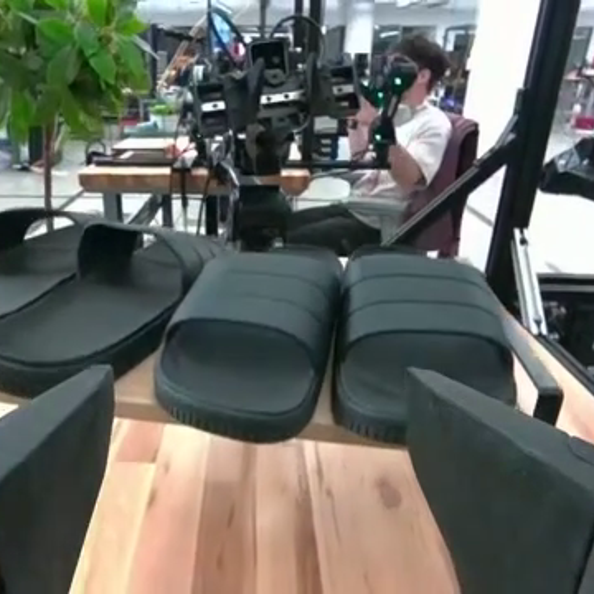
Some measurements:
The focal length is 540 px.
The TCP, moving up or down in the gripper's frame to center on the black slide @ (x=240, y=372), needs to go 3.1 inches down.
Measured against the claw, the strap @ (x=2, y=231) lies left.
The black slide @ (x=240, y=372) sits 7.1 inches from the gripper's fingertips.
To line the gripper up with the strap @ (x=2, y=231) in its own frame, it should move 7.8 inches left and 1.7 inches down.
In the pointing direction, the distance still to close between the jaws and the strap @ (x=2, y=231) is 13.9 inches.
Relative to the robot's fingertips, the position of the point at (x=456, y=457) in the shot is lower.
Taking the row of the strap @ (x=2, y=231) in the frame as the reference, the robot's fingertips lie below it.
